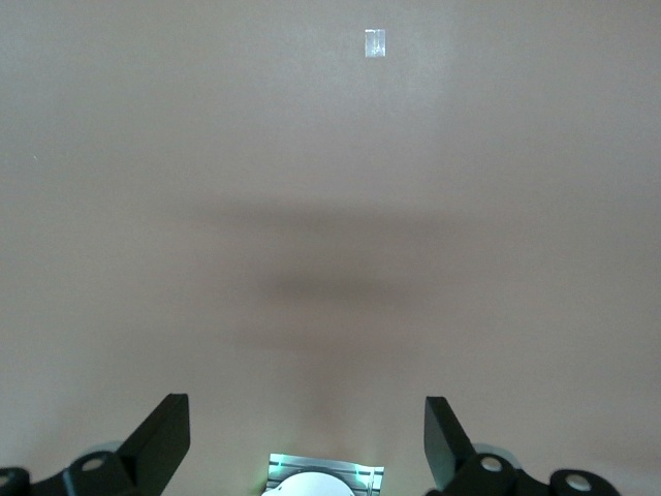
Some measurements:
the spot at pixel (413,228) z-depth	55.4 cm
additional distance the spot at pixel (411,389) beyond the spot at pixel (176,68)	12.7 cm
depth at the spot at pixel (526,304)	57.9 cm
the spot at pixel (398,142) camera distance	52.0 cm
